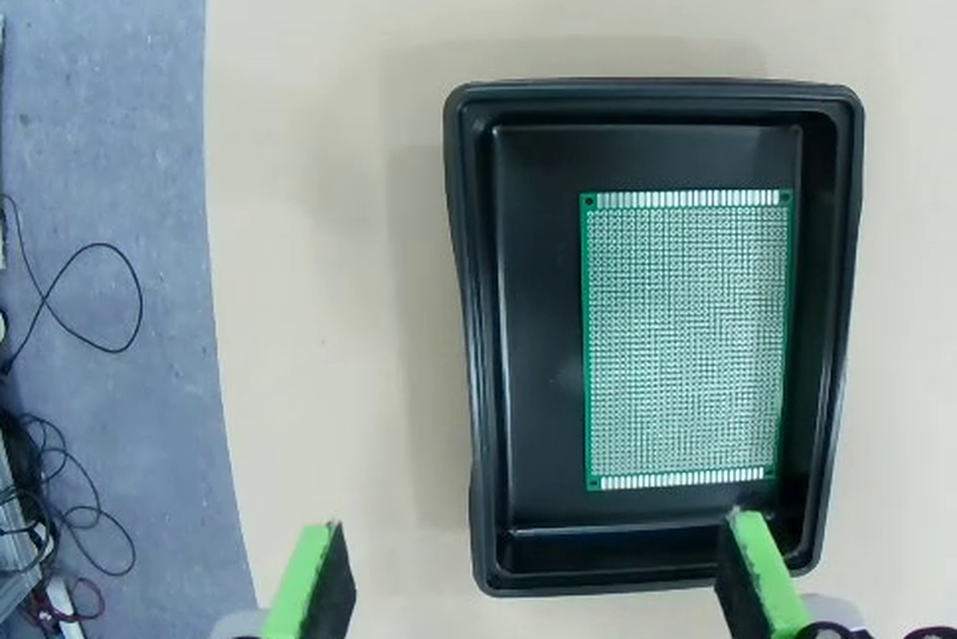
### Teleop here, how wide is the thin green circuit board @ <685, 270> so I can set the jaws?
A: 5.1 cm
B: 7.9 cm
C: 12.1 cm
B: 7.9 cm

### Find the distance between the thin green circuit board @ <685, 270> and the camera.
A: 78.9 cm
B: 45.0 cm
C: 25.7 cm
C: 25.7 cm

